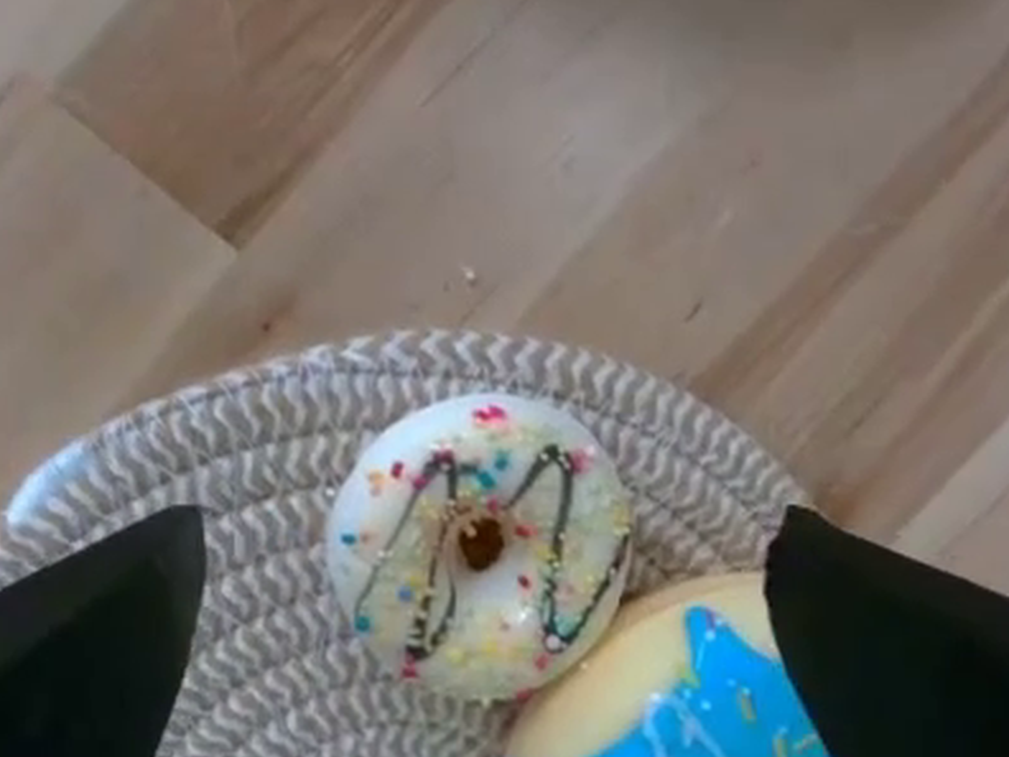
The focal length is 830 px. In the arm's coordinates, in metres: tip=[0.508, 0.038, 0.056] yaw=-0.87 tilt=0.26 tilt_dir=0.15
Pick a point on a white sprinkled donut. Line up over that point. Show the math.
White sprinkled donut: pixel (480, 516)
Going straight down, the gripper lands at: (477, 527)
Error right in the picture: about 0.000 m
Error up in the picture: about 0.001 m
Picture right, in the arm's axes = (cos(yaw), sin(yaw)) = (cos(-0.87), sin(-0.87)) = (0.645, -0.764)
Picture up, in the arm's axes = (-sin(yaw), cos(yaw)) = (0.764, 0.645)
Move = error right * picture right + error up * picture up = 0.000 * (0.645, -0.764) + 0.001 * (0.764, 0.645) = (0.001, 0.001) m
New position = tip + move = (0.508, 0.038) + (0.001, 0.001) = (0.509, 0.039) m
Length of the move = sqrt(0.001^2 + 0.001^2) = 0.001 m
Lined up before the move (within 0.02 m)? 0.001 < 0.02, so yes
